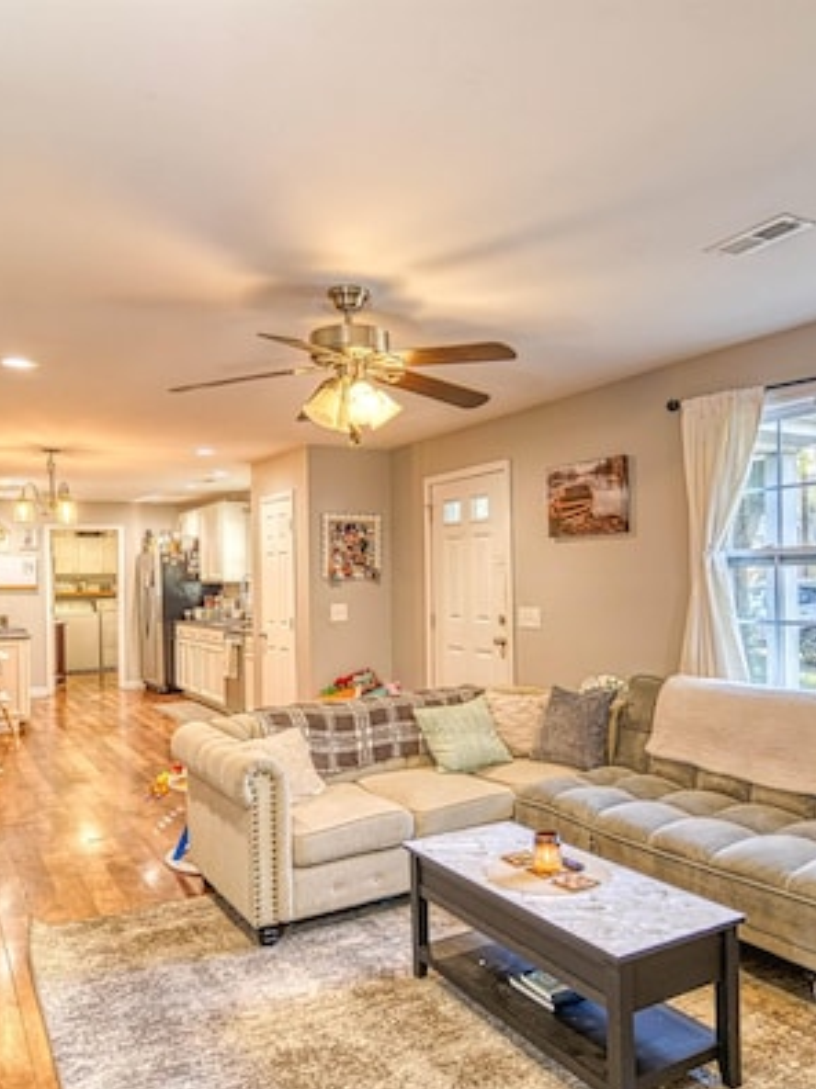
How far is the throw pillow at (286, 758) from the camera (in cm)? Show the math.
Opposite edges: (273, 733), (316, 796)
Actual size ≈ 31.8 cm
Size in the image = √((316 - 273)² + (796 - 733)²) = 76 px
Focal length ≈ 860 px
Distance from the camera = focal length · actual size / size in the image = 860 · 31.8 / 76 = 359.8 cm
